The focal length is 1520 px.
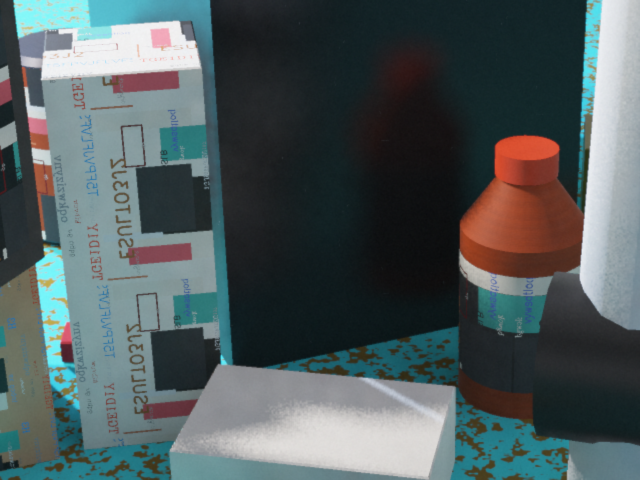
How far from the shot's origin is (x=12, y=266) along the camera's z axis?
0.632 metres

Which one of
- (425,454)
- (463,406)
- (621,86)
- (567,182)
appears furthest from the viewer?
(567,182)

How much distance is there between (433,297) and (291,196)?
0.108 m

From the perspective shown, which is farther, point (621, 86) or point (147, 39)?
point (147, 39)

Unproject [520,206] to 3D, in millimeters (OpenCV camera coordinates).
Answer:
(94, -16, 715)

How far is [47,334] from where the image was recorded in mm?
842

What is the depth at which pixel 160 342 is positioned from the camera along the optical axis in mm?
717

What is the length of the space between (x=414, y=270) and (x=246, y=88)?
0.146m

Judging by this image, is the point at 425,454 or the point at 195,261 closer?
the point at 425,454

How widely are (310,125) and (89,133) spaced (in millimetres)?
130

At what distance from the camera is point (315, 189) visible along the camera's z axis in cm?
77.0

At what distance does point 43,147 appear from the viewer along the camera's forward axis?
909 millimetres

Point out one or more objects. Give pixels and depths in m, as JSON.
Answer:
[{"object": "box", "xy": [133, 224], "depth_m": 0.689}]

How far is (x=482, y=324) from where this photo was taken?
2.420 ft

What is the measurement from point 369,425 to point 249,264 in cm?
13.6

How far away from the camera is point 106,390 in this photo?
0.724 metres

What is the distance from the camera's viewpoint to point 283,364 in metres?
0.805

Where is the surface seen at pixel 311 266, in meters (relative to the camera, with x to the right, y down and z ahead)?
(-0.004, 0.014, 0.788)
